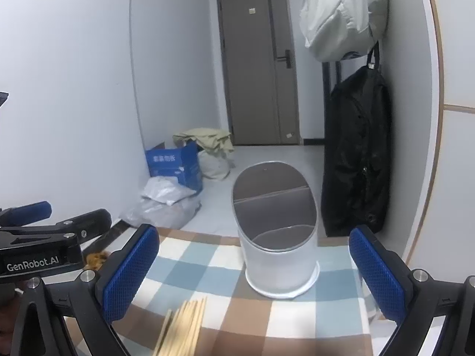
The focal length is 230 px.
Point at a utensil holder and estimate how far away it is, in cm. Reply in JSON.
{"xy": [280, 258], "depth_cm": 25.9}
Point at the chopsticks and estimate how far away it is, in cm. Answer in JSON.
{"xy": [180, 336], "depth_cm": 22.6}
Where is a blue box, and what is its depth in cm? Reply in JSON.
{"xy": [175, 162], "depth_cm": 140.1}
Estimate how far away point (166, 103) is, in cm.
166.6
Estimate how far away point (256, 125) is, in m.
2.714
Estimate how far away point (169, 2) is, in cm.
152.1
